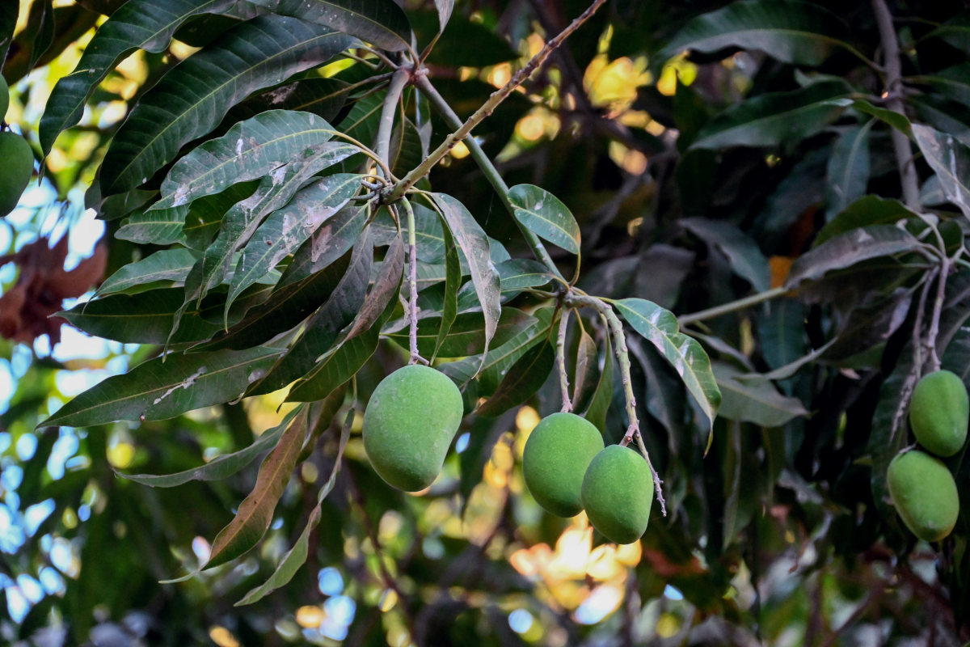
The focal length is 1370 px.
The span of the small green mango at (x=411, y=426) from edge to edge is 7.5 centimetres.
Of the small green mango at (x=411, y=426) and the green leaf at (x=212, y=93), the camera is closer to the small green mango.
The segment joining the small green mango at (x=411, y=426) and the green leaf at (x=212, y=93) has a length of 32.7 centimetres.
